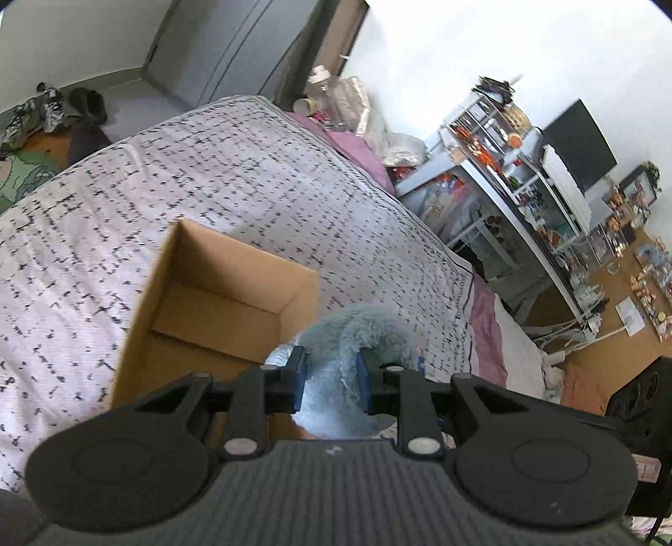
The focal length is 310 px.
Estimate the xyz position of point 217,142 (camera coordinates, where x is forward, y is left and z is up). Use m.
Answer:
(0.494, 0.205, 0.247)

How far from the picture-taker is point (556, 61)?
0.724m

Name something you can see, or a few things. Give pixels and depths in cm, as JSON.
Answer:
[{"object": "fluffy grey-blue plush toy", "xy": [353, 336], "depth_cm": 14.6}, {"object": "open cardboard box", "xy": [219, 294], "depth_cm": 33.7}]

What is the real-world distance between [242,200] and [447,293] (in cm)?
47.8

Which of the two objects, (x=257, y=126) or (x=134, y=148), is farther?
(x=257, y=126)

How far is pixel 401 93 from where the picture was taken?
1025 mm

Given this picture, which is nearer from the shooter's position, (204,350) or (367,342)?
(367,342)

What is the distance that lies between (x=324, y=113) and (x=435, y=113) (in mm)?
453

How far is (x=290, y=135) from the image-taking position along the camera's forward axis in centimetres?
63.9

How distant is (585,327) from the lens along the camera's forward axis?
0.886 meters

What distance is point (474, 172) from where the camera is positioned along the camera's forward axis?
2.405 ft

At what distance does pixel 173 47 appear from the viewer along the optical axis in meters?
1.053

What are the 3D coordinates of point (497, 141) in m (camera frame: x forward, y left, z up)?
(0.916, -0.582, 0.491)

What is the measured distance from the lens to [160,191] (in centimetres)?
37.2

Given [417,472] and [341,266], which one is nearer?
[417,472]

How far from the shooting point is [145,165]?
0.366m

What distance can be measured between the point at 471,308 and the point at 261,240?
22.25 inches

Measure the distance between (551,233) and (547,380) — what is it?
60.7 centimetres
